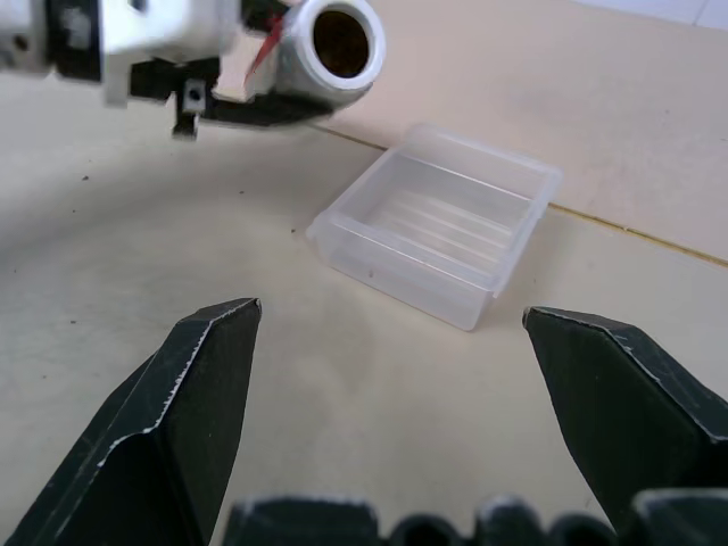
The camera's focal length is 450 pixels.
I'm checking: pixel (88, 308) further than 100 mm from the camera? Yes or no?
Yes

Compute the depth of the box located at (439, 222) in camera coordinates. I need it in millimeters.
277 mm

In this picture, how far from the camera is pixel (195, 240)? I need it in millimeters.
262 mm

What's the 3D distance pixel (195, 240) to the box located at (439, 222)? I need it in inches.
5.8 in

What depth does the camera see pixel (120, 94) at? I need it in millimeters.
202 mm

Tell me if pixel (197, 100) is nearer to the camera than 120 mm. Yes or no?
No

